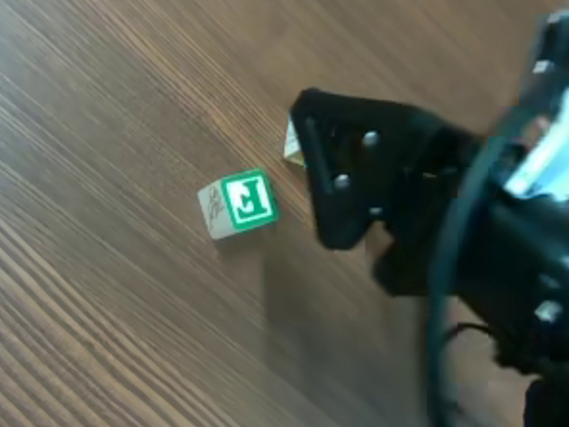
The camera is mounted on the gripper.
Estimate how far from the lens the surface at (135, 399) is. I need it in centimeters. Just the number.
31.7
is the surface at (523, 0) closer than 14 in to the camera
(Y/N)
N
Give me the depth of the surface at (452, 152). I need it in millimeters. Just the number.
239
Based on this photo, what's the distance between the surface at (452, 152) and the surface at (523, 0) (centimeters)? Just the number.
36.6
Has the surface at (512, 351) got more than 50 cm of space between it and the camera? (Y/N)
N
